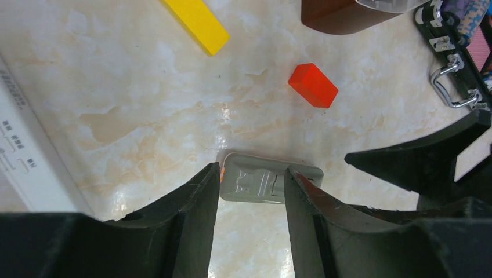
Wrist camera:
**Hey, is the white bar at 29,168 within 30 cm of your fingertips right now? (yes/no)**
yes

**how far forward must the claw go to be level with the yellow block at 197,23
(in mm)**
132 mm

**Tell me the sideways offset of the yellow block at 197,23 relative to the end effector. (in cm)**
4.5 cm to the left

